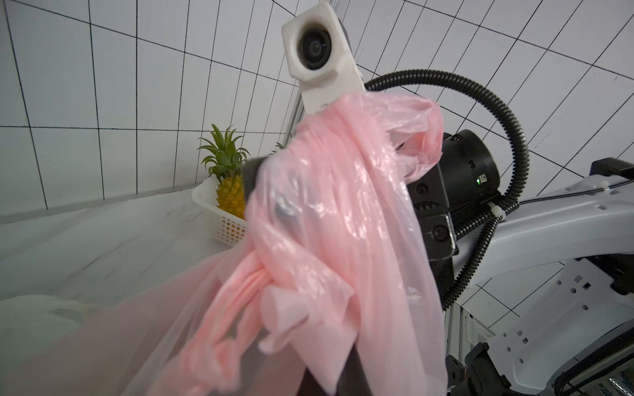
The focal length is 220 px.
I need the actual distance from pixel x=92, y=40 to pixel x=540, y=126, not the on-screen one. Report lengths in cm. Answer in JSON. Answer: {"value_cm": 84.3}
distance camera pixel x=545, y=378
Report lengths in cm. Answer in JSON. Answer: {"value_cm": 29.4}
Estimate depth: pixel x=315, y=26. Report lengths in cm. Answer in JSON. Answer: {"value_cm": 12.8}
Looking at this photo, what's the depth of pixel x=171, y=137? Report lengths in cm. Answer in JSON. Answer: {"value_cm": 52.0}
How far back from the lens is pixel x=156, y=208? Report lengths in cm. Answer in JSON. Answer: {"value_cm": 47.7}
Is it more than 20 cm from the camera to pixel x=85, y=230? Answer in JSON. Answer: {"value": true}
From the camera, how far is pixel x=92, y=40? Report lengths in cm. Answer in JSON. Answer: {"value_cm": 35.0}
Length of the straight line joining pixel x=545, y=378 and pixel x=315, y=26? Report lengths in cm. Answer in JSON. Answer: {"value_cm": 46.6}
